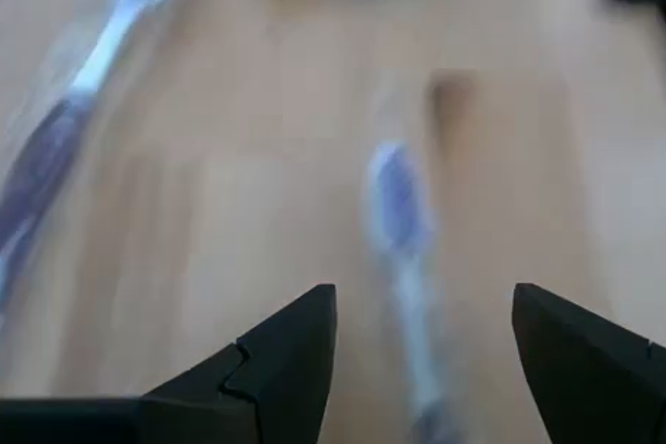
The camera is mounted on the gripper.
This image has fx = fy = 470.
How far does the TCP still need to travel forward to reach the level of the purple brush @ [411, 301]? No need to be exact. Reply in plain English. Projected onto the approach axis, the distance from the fingertips to the purple brush @ [411, 301] comes to 1 centimetre.
